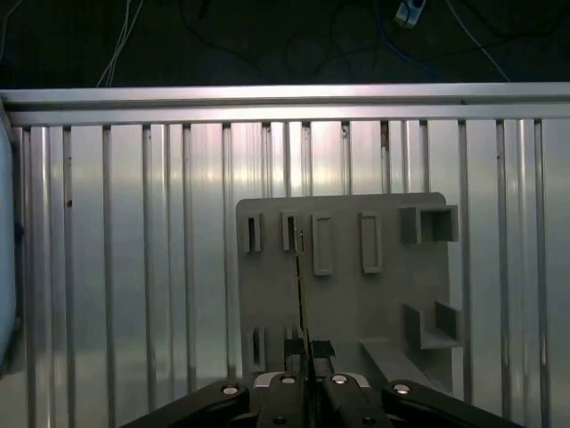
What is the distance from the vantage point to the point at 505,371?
35.5 centimetres

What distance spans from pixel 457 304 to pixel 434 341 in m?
0.060

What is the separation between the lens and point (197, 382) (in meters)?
0.347

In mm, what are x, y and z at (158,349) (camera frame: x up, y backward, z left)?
(-128, -347, 123)

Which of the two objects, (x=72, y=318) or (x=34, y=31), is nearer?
(x=72, y=318)

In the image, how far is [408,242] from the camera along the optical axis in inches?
13.06

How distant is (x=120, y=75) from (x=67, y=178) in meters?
0.971

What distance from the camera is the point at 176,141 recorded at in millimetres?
351

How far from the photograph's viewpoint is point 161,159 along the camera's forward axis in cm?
35.1

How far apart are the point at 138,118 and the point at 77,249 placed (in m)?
0.143

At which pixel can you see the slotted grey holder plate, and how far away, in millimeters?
[343, 304], 343 millimeters

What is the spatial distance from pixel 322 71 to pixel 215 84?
358mm

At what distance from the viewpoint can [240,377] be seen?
0.346m

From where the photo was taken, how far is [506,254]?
1.166ft

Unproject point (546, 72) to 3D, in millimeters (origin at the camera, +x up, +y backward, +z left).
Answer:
(499, -1189, -896)

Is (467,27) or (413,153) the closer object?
(413,153)

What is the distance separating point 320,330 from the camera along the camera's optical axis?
34.1 cm
